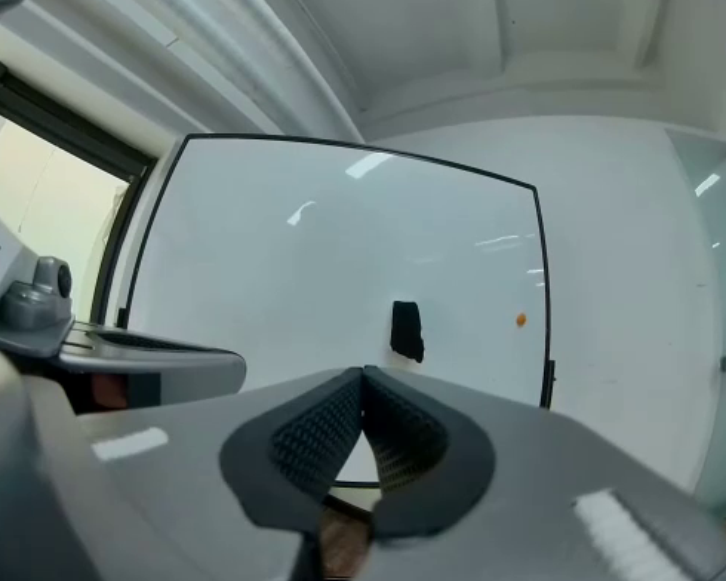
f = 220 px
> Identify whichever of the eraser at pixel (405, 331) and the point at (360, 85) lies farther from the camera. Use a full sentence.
Of the two, the eraser at pixel (405, 331) and the point at (360, 85), the farther is the point at (360, 85).
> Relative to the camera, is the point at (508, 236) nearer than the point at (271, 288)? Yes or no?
no
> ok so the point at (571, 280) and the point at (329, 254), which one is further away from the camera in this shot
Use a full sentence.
In this photo, of the point at (571, 280) and the point at (329, 254), the more distant one is the point at (571, 280).
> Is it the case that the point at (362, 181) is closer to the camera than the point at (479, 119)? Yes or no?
yes
